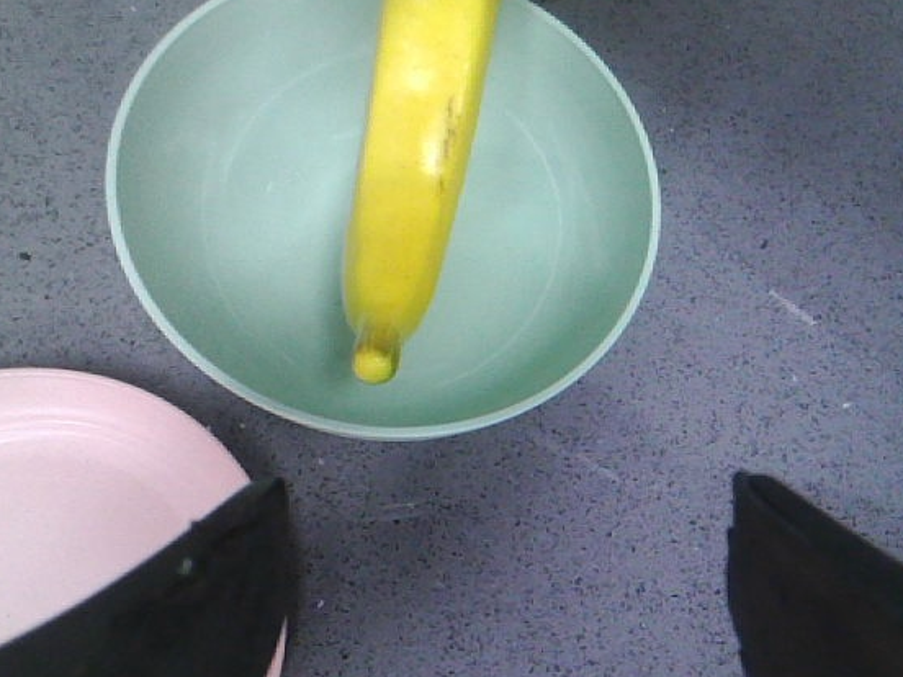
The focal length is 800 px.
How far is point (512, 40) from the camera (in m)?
0.34
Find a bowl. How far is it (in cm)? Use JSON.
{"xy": [239, 123], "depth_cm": 33.4}
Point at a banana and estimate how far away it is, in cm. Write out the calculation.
Location: (435, 26)
Edge pixels: (358, 172), (460, 188)
Size in the image = √((460 − 358)² + (188 − 172)²) = 103 px
True size ≈ 4.1 cm
Depth = focal length × true size / size in the image = 800 × 4.1 / 103 = 31.8 cm
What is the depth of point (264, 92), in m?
0.34
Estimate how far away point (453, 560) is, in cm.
33.8
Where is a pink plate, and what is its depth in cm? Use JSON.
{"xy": [102, 471], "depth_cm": 31.4}
